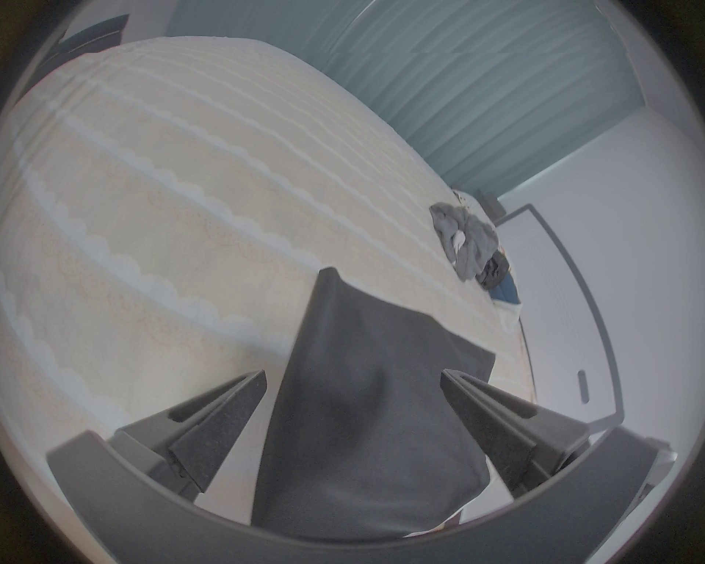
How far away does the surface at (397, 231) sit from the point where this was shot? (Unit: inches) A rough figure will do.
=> Close to 12 inches.
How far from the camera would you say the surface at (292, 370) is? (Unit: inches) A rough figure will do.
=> Roughly 5 inches.
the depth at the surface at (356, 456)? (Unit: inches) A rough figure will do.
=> Looks like 4 inches.
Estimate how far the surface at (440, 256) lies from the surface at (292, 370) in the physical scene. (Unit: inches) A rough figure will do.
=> 14 inches or so.
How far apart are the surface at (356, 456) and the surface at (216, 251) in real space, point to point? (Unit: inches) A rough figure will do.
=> About 7 inches apart.
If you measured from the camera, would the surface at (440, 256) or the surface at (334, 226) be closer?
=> The nearer one is the surface at (334, 226).
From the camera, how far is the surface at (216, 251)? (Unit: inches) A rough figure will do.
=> About 5 inches from the camera.
